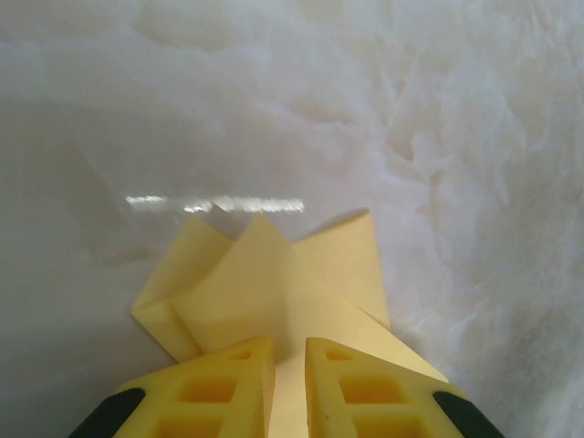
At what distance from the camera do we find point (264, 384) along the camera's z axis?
7.5 cm

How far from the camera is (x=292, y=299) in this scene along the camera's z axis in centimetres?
9.5

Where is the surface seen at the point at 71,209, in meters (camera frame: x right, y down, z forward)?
(-0.039, -0.002, 0.065)

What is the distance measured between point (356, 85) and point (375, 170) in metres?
0.025

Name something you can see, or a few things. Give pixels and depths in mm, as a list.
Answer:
- single folded yellow paper sheet (274, 283): 91 mm

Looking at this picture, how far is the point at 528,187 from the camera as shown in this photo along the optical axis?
0.544ft

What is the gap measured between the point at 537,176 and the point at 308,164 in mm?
137

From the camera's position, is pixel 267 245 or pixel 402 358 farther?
pixel 402 358

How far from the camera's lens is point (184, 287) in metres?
0.079

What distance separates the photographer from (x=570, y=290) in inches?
8.30

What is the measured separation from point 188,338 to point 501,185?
14.0 centimetres

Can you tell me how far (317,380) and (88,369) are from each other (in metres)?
0.045

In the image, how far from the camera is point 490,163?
0.144 meters

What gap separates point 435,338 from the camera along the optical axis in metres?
0.138

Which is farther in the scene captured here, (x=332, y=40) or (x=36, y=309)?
(x=332, y=40)

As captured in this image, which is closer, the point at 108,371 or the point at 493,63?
the point at 108,371

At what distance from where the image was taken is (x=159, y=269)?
2.97 inches

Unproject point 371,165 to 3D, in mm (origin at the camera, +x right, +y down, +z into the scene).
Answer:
(25, -17, 107)
